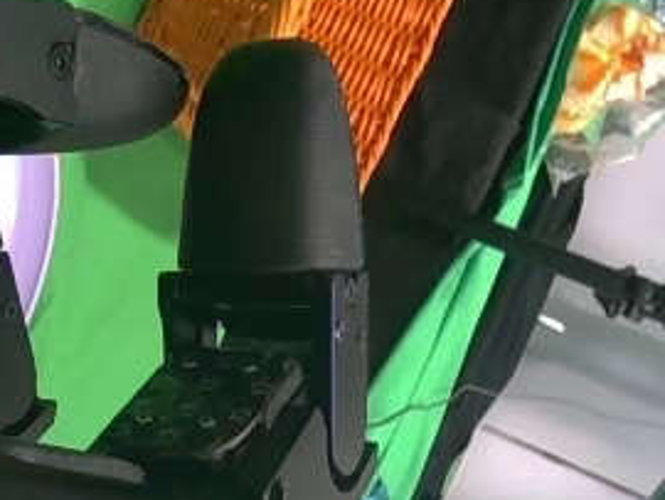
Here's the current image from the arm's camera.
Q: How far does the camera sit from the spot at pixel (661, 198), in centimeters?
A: The distance between the lens and the spot at pixel (661, 198) is 186.5 cm.
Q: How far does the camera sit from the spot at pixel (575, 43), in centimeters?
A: The distance between the lens and the spot at pixel (575, 43) is 100.9 cm.
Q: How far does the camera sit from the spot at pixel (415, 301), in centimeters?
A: The distance between the lens and the spot at pixel (415, 301) is 93.3 cm.
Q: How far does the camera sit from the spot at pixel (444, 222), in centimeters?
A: The distance between the lens and the spot at pixel (444, 222) is 92.1 cm.
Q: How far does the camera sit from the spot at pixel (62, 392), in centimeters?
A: The distance between the lens and the spot at pixel (62, 392) is 48.7 cm.
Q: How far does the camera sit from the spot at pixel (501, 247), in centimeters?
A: The distance between the lens and the spot at pixel (501, 247) is 92.1 cm.
